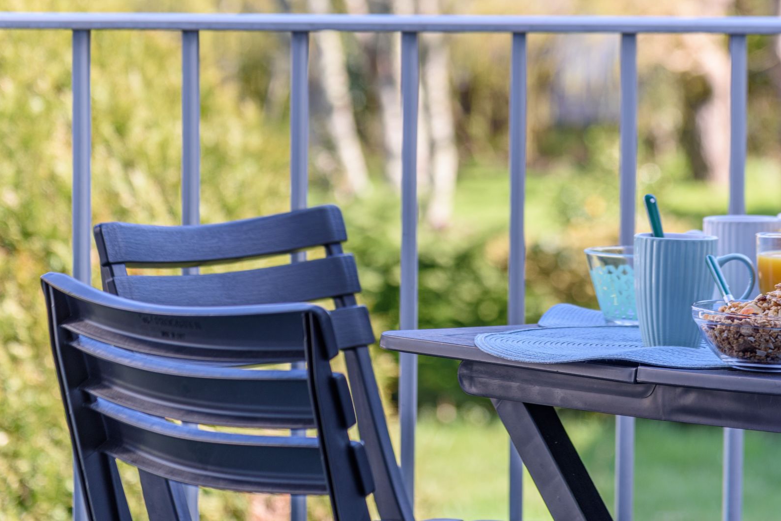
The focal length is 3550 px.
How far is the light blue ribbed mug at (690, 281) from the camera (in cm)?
359.4
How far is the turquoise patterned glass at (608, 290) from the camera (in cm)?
374.2
